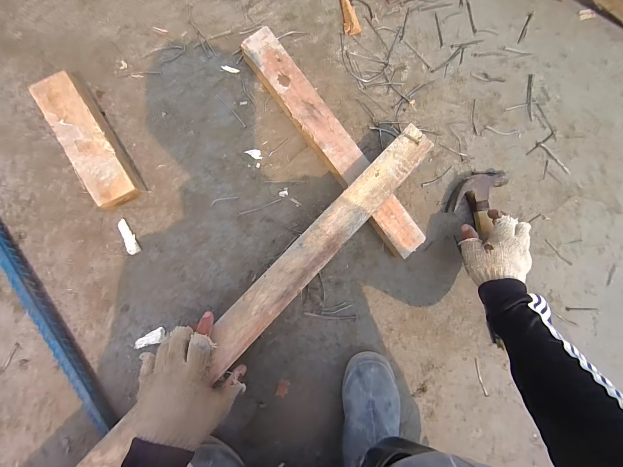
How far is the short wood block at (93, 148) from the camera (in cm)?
44.9
